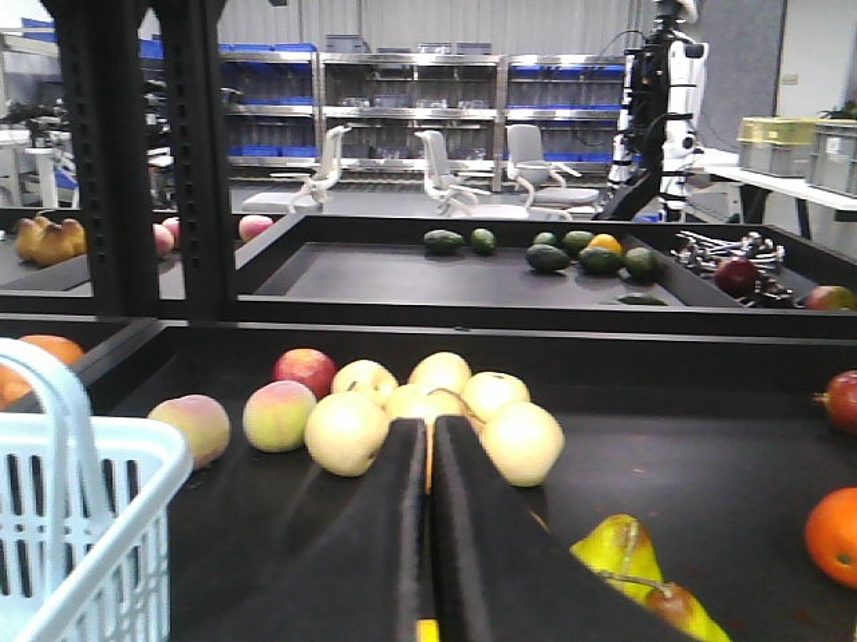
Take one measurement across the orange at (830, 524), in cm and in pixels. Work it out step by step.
Actual span: about 6.4 cm
Edges: (830, 492), (830, 577)
Apparent span = 577 - 492 = 85 px
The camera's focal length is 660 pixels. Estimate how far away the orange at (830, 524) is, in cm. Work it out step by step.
Depth = focal length * actual span / apparent span = 660 * 6.4 / 85 = 49.7 cm
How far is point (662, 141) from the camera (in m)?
2.362
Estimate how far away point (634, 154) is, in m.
2.583
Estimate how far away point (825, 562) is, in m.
0.507
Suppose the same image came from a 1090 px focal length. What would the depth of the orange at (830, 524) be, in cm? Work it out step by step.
Depth = focal length * actual span / apparent span = 1090 * 6.4 / 85 = 82.1 cm
